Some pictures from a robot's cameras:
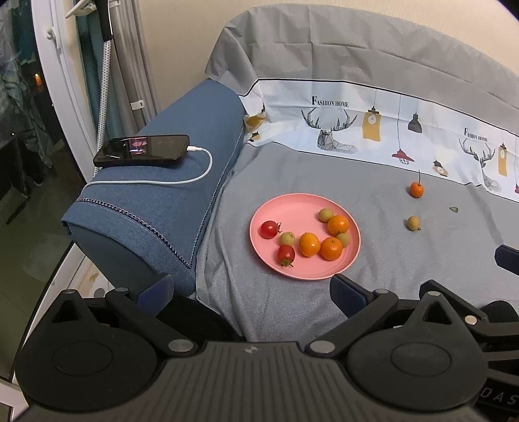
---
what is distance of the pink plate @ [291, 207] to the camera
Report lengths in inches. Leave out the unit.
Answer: 18.7
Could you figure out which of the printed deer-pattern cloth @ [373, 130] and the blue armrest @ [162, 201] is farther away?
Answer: printed deer-pattern cloth
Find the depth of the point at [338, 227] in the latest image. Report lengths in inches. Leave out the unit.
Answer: 16.2
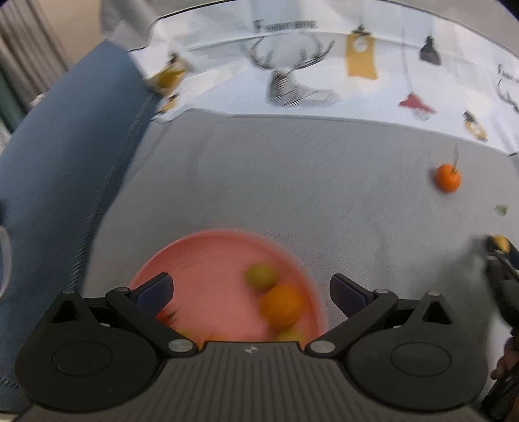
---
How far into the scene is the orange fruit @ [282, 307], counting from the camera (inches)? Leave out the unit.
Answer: 7.6
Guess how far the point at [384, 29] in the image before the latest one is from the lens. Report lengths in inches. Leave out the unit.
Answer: 19.8
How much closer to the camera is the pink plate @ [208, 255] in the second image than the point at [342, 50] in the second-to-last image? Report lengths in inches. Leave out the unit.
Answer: 12.9
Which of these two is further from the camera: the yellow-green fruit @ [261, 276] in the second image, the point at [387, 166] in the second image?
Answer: point at [387, 166] in the second image
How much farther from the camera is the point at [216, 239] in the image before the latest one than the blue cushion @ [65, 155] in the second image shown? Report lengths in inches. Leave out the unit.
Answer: 7.1
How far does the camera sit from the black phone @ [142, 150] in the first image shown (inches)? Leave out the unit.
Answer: 13.6
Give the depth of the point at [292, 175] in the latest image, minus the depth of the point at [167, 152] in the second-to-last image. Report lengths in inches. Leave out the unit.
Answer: -1.9
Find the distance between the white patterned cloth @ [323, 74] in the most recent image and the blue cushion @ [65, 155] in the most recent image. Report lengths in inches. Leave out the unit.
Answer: 17.0
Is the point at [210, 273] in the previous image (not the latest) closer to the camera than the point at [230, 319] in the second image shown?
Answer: nope
